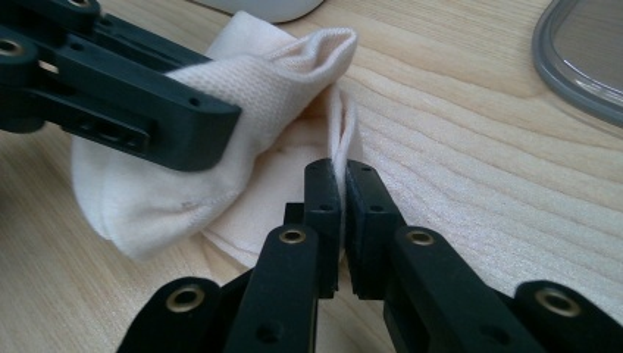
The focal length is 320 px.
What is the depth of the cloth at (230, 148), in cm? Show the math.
Physical span ≈ 8.8 cm
Edge pixels: (112, 238), (351, 57)
Span in the image = sqrt((351 - 112)^2 + (238 - 57)^2) = 300 px
Depth = focal length * physical span / span in the image = 320 * 8.8 / 300 = 9.4 cm
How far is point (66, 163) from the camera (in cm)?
15.0
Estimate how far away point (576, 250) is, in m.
0.096
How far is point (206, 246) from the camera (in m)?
0.111
